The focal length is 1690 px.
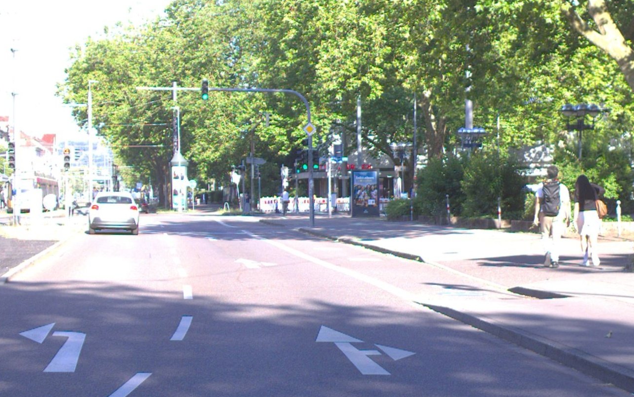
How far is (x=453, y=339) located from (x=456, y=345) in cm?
67

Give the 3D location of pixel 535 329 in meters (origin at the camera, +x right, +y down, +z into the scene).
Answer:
(2.14, 1.27, 16.48)

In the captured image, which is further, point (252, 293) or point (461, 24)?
point (461, 24)

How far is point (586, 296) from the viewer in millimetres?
19780

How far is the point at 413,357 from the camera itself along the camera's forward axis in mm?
14492

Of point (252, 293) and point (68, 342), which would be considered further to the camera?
point (252, 293)

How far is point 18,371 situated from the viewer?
1302 cm

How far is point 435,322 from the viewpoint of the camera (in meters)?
18.2

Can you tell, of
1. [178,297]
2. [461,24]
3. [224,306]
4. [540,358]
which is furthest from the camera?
[461,24]

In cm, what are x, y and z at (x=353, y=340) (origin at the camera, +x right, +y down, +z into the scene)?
(35, 133, 1590)

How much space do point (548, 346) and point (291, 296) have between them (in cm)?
640

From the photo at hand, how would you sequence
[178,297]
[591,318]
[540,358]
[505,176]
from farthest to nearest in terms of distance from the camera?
[505,176] → [178,297] → [591,318] → [540,358]

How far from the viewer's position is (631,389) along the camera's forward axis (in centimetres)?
1259

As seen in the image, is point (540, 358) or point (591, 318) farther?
point (591, 318)

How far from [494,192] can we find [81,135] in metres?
19.2

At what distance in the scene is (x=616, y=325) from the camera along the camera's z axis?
53.6 feet

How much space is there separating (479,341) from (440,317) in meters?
2.58

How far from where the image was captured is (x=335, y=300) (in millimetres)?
20867

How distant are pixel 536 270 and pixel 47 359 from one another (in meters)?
14.9

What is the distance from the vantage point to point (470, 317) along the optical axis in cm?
1901

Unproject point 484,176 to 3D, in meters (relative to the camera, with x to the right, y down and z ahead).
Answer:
(5.70, -0.75, 57.34)

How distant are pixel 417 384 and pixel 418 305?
781 cm

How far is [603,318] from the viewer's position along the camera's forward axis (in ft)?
55.8
